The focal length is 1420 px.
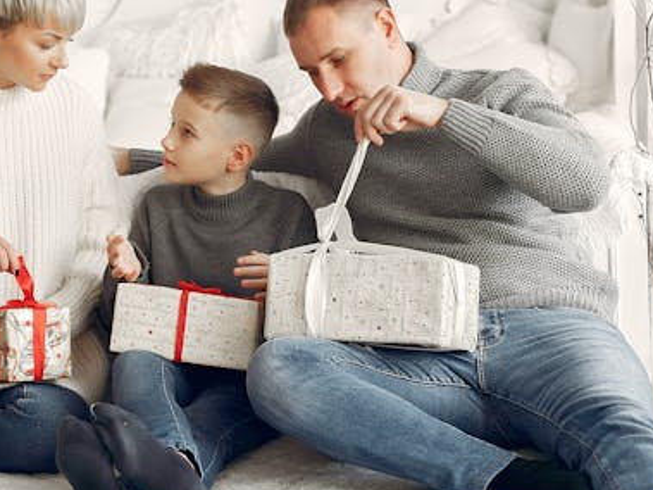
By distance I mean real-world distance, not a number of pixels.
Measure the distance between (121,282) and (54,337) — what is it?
6.8 inches

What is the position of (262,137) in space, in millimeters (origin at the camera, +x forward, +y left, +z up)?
(2306, 104, 175)

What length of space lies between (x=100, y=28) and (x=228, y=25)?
1.32 ft

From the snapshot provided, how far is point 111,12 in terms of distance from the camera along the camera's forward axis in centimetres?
408

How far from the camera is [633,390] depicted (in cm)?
192

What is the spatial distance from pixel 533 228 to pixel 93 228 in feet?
2.42

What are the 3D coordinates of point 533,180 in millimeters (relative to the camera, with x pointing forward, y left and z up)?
(2011, -288, 90)

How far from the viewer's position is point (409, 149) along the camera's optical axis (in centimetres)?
218

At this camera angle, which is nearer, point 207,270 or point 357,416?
point 357,416

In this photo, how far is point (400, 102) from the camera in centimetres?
195

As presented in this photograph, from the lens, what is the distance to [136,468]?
5.73ft

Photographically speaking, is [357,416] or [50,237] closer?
[357,416]

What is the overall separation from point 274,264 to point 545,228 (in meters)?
0.43

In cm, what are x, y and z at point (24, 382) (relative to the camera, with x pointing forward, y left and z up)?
(218, 47, -21)

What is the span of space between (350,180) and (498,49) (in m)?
1.75

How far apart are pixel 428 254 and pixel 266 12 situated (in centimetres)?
215

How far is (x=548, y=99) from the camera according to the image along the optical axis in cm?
216

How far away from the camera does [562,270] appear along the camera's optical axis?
215 centimetres

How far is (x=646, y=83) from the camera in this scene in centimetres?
280

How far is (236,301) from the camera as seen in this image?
214cm
